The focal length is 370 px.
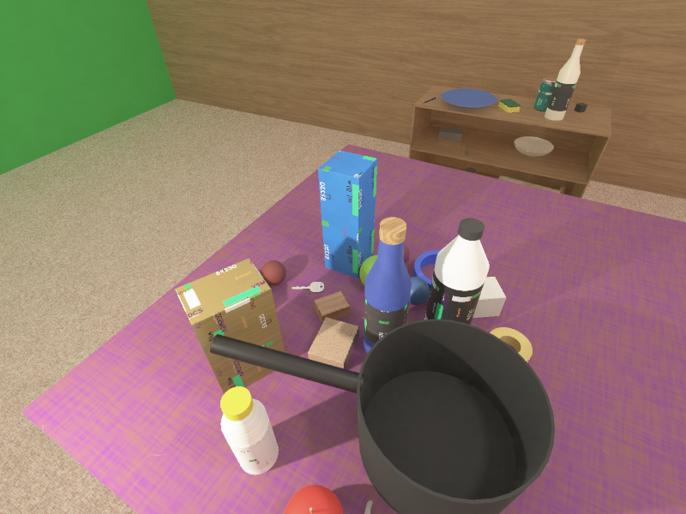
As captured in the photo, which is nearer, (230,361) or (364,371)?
(364,371)

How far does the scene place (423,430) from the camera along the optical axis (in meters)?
0.476

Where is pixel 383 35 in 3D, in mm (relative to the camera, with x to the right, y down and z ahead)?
(277, -1506, 2543)

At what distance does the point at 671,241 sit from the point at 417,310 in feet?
1.827

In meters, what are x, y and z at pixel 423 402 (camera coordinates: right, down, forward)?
(0.108, 0.196, 0.504)

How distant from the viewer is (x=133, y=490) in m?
0.436

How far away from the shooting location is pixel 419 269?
666 mm

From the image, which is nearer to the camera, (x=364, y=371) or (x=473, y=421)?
(x=364, y=371)

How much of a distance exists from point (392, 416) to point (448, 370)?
0.105 metres

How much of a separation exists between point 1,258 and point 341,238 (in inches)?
91.09

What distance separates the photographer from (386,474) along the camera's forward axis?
1.199 ft

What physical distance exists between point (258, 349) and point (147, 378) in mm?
240

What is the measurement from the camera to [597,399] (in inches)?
19.92

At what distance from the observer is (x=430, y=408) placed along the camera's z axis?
0.498 meters

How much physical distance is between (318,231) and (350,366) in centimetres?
32.8

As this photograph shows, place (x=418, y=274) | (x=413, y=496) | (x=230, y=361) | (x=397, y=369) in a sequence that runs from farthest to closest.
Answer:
(x=418, y=274)
(x=397, y=369)
(x=230, y=361)
(x=413, y=496)

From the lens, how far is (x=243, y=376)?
0.512 meters

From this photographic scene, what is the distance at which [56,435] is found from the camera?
485mm

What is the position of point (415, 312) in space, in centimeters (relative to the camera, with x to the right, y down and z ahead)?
(12.1, 9.2, 62.5)

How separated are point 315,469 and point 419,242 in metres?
0.459

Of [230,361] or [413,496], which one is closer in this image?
[413,496]

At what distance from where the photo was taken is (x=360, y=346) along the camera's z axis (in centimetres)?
57.7

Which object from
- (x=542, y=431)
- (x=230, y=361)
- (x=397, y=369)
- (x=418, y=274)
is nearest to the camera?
(x=542, y=431)
